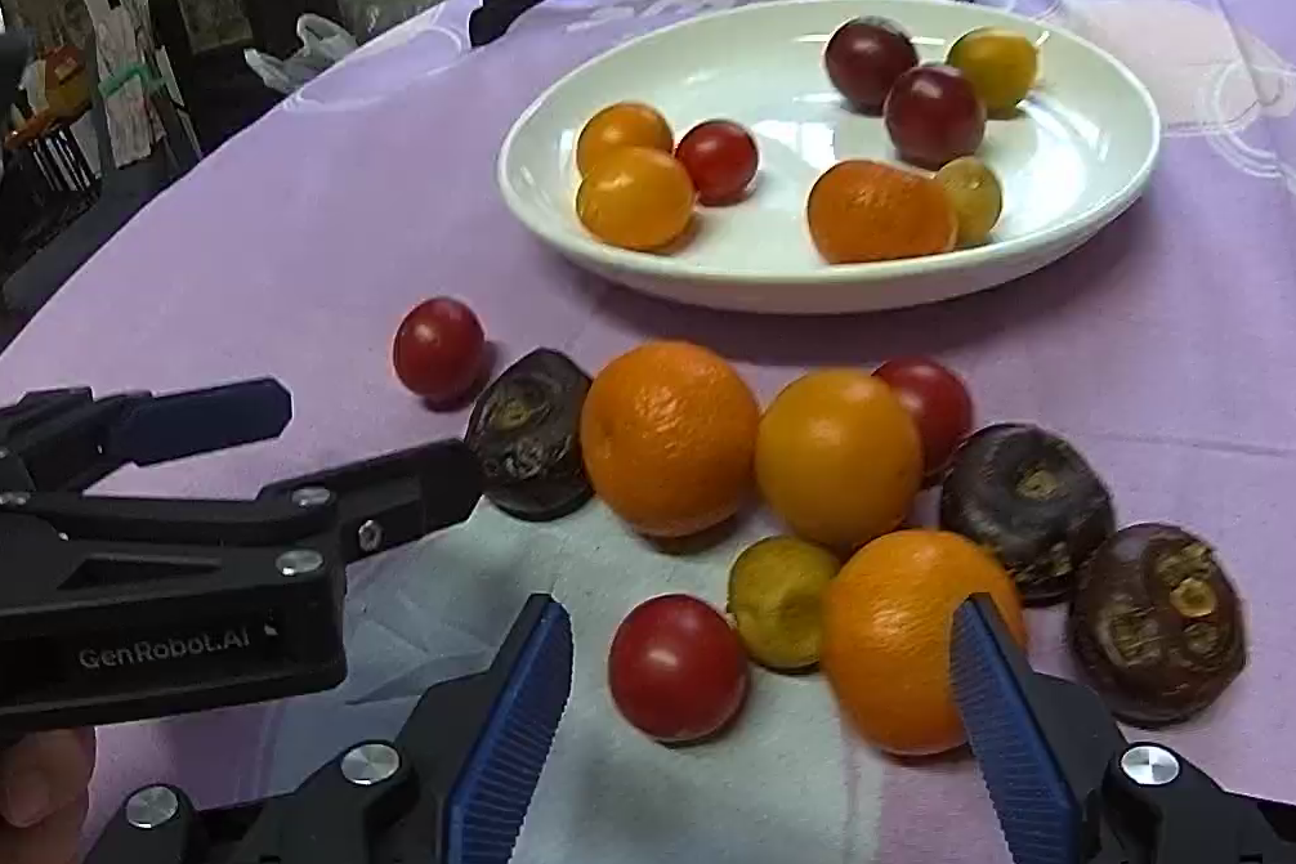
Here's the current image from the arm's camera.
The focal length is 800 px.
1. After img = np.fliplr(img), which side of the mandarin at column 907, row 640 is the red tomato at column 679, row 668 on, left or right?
right
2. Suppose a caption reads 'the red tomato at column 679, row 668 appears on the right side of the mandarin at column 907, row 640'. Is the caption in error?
yes
